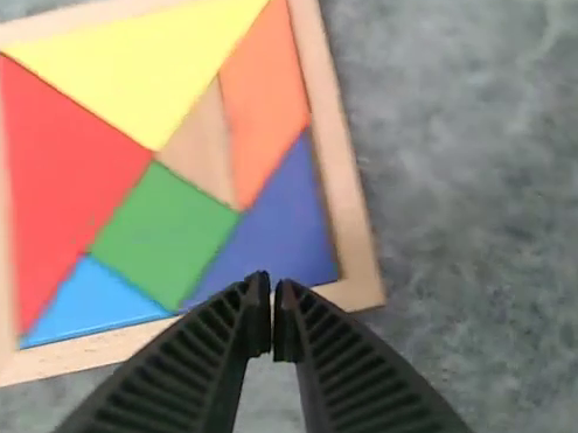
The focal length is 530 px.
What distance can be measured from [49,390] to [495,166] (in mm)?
165

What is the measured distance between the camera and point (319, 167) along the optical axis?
0.573ft

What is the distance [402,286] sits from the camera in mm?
171

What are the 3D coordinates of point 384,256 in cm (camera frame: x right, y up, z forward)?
(3.1, -1.3, 17.4)

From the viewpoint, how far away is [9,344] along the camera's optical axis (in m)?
0.178

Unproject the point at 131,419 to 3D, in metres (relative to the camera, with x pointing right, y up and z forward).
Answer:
(-0.025, -0.032, 0.085)

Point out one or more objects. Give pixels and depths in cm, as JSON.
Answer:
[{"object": "light blue triangle", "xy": [96, 298], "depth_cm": 17.8}, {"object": "small tan triangle", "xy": [206, 142], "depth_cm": 18.0}, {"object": "red triangle", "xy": [56, 177], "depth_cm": 18.6}, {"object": "yellow triangle", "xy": [150, 60], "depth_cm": 18.7}, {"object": "green square", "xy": [160, 231], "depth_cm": 17.9}]

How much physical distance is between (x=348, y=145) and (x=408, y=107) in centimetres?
2.6

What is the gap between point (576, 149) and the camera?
0.171m

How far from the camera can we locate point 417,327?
0.169 m

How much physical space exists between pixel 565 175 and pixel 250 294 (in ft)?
0.375

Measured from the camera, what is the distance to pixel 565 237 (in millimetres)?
168

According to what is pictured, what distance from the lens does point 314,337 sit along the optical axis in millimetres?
108

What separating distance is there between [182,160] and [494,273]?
10.9cm

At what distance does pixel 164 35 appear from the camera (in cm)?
18.8
